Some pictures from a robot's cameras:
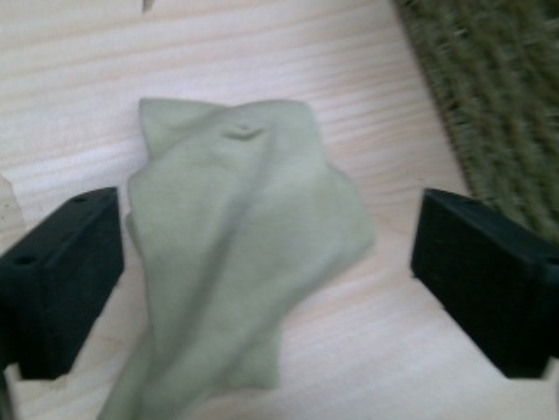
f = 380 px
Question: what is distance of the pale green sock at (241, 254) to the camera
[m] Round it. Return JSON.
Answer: {"result_m": 0.15}

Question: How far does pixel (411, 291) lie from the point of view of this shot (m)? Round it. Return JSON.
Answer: {"result_m": 0.17}

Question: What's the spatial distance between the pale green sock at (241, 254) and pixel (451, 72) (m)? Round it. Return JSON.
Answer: {"result_m": 0.12}

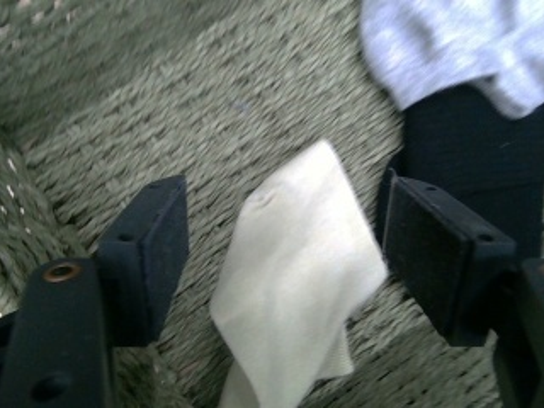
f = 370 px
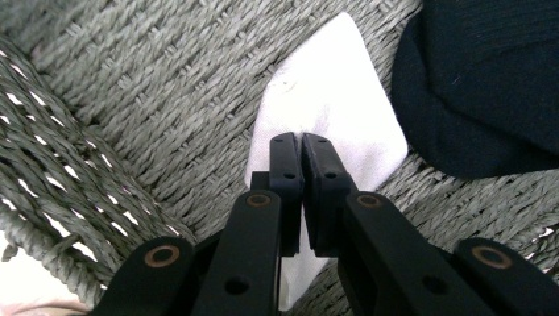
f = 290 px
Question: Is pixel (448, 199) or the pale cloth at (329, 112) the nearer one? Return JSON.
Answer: {"result": "pale cloth at (329, 112)"}

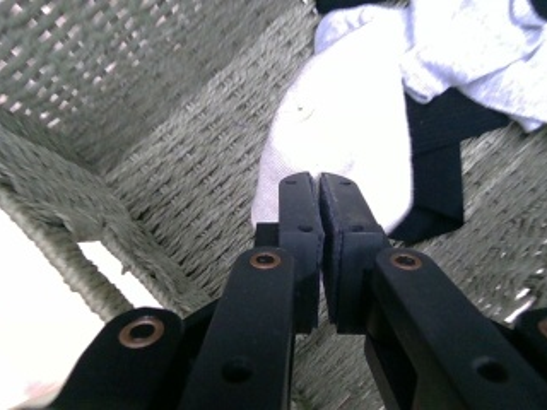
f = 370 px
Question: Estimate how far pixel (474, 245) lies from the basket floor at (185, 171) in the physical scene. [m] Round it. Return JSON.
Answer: {"result_m": 0.20}

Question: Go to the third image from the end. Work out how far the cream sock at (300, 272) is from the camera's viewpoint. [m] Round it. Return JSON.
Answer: {"result_m": 0.15}

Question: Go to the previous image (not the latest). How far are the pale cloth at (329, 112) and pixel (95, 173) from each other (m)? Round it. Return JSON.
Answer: {"result_m": 0.10}

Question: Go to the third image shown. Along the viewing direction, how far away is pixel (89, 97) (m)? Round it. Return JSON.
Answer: {"result_m": 0.13}

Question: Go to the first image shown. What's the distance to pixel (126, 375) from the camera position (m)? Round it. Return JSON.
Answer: {"result_m": 0.14}

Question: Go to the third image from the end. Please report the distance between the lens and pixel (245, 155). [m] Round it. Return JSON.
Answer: {"result_m": 0.17}

